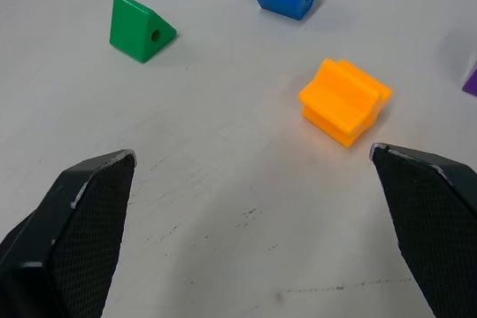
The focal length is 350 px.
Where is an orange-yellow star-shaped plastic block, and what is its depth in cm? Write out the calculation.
Position in the image: (343, 99)
Edges: (314, 79), (373, 122)
Span in the image = sqrt((373 - 314)^2 + (122 - 79)^2) = 73 px
Physical span ≈ 3.3 cm
Depth = focal length * physical span / span in the image = 350 * 3.3 / 73 = 15.8 cm
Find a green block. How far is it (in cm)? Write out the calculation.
Position in the image: (142, 33)
Edges: (111, 17), (164, 45)
Span in the image = sqrt((164 - 111)^2 + (45 - 17)^2) = 60 px
Physical span ≈ 3.3 cm
Depth = focal length * physical span / span in the image = 350 * 3.3 / 60 = 19.2 cm
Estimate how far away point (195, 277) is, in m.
0.130
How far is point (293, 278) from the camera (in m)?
0.127
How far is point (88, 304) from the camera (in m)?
0.068
